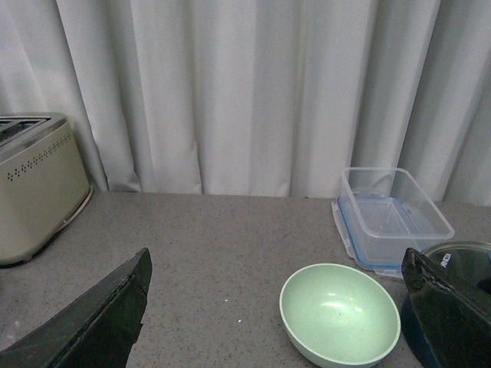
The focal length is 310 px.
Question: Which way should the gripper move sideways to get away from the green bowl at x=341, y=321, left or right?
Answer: left

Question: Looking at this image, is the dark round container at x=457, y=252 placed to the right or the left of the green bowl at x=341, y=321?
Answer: right

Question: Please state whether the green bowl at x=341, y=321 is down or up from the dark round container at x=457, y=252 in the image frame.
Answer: down

